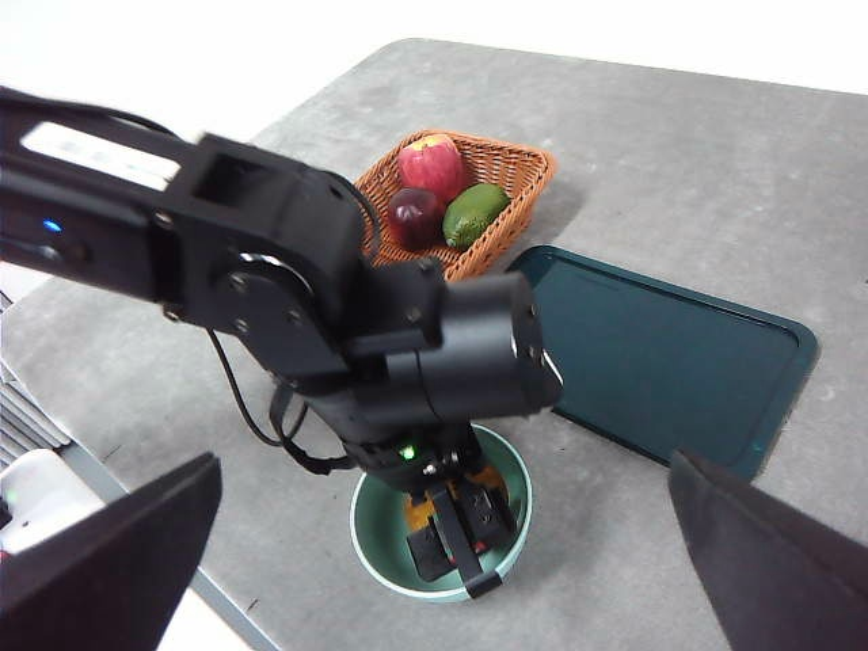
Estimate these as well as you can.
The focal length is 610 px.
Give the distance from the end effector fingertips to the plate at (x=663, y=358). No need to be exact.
That's about 16 in.

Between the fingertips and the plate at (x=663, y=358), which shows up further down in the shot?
The fingertips are further down in the shot.

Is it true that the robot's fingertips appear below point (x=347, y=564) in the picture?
No.

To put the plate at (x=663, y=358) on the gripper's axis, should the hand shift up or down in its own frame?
Go down.

